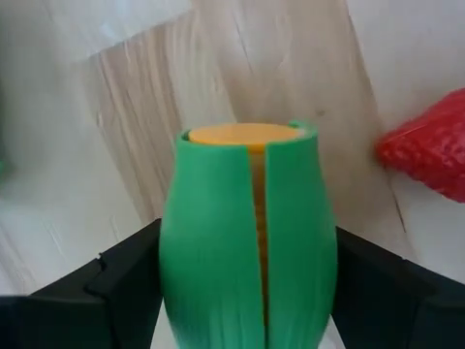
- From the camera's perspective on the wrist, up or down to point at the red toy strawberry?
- up
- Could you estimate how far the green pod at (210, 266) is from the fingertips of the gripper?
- 1.6 inches
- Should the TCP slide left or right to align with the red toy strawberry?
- right
